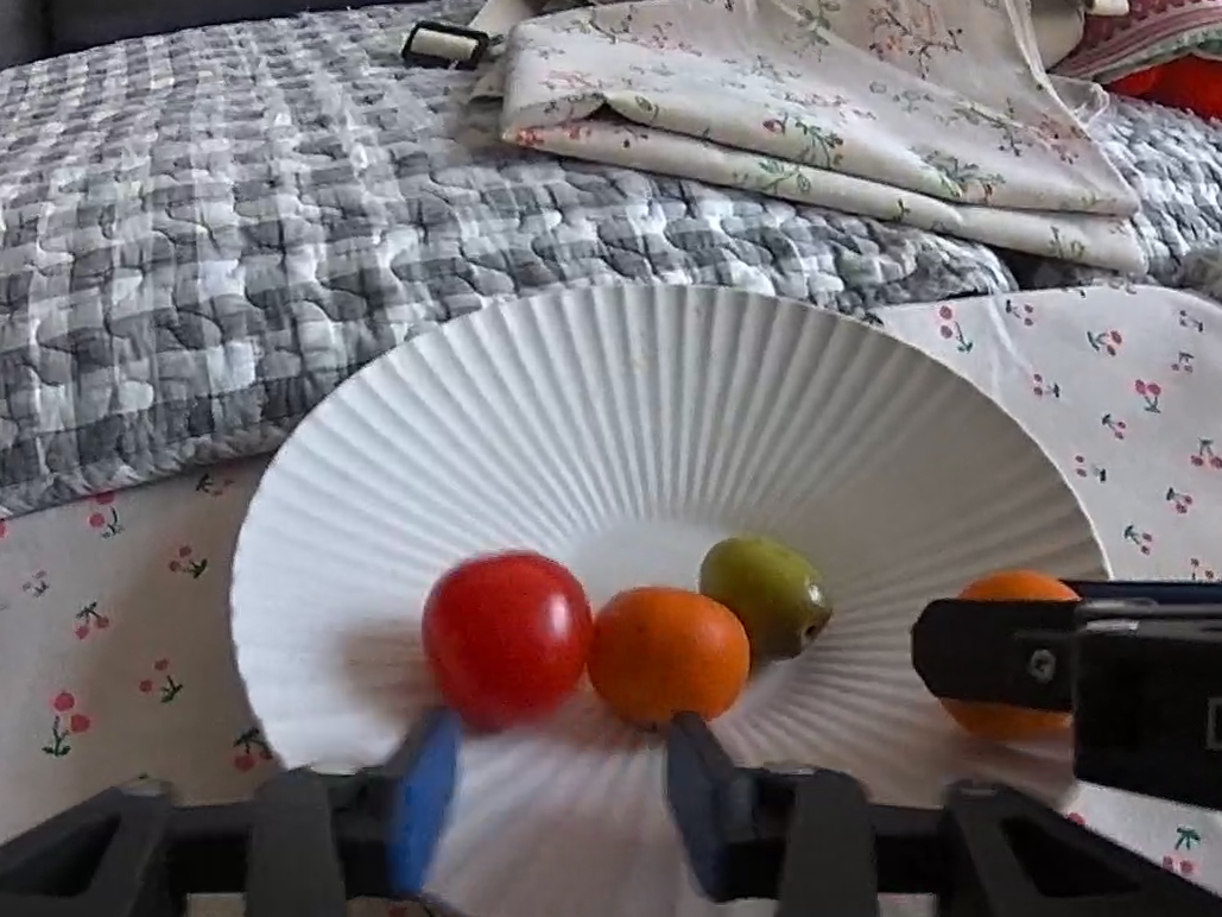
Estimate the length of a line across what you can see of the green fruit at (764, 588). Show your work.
True span ≈ 3.3 cm
Endpoints: (729, 538), (804, 645)
Span in pixels = √((804 - 729)² + (645 - 538)²) = 131 px
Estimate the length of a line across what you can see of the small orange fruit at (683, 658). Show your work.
True span ≈ 3.7 cm
Endpoints: (587, 658), (752, 658)
Span in pixels = 752 - 587 = 165 px
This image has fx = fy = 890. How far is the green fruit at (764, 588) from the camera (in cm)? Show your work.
Distance from the camera = focal length · true span / span in pixels = 890 · 3.3 / 131 = 22.4 cm
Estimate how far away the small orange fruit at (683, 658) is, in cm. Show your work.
Distance from the camera = focal length · true span / span in pixels = 890 · 3.7 / 165 = 20.0 cm
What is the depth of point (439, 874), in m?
0.15
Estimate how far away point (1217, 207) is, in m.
0.39
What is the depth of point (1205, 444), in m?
0.27
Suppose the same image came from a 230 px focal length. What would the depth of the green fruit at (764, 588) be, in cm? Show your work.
Distance from the camera = focal length · true span / span in pixels = 230 · 3.3 / 131 = 5.8 cm
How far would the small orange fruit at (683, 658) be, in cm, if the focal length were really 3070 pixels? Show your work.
Distance from the camera = focal length · true span / span in pixels = 3070 · 3.7 / 165 = 68.8 cm
